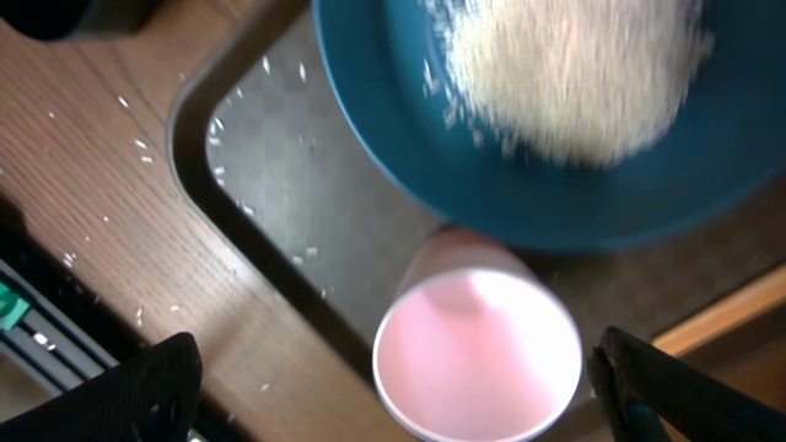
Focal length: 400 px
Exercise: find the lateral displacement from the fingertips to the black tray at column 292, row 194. Left: 5.5 centimetres
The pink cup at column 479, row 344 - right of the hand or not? Yes
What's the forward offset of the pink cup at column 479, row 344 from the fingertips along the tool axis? Roughly 7.9 centimetres
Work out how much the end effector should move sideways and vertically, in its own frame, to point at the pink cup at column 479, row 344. Right: 4.3 centimetres; down: 6.4 centimetres
